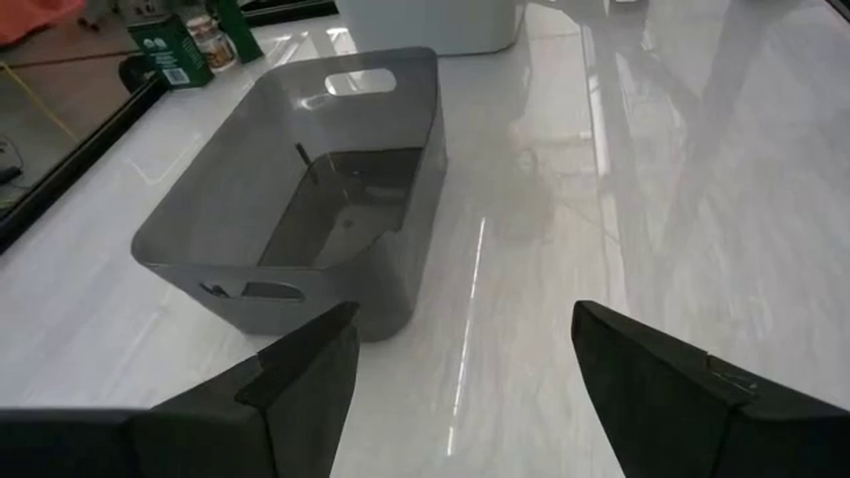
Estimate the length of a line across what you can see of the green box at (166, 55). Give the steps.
Actual size ≈ 5.7 cm
Edges: (153, 64), (192, 40)
Apparent size = sqrt((192 - 153)^2 + (64 - 40)^2) = 46 px
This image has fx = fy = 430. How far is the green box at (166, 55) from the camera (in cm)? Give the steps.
Distance from the camera = focal length * actual size / apparent size = 430 * 5.7 / 46 = 53.3 cm
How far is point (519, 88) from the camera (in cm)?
39.3
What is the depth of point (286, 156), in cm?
34.3
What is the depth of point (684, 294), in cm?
23.2
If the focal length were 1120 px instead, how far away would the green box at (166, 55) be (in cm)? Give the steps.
Distance from the camera = focal length * actual size / apparent size = 1120 * 5.7 / 46 = 138.8 cm
